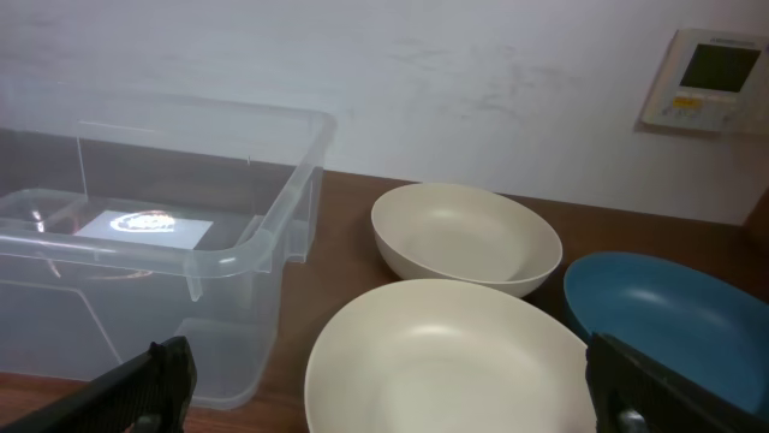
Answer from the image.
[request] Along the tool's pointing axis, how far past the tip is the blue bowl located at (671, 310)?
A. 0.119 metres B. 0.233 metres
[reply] B
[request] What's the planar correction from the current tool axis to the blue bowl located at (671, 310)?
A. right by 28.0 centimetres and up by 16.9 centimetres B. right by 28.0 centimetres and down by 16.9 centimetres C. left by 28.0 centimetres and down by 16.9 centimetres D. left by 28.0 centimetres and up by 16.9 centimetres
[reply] B
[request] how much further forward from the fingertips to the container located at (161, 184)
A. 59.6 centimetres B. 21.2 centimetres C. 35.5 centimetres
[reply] C
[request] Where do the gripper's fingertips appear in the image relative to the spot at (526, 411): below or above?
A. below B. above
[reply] B
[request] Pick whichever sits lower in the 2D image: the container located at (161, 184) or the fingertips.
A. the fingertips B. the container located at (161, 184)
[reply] A
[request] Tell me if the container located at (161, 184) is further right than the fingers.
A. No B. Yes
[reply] A
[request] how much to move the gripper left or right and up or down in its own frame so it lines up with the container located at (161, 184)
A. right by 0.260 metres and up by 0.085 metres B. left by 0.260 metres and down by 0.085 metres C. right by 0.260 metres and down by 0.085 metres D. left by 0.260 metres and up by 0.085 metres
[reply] B
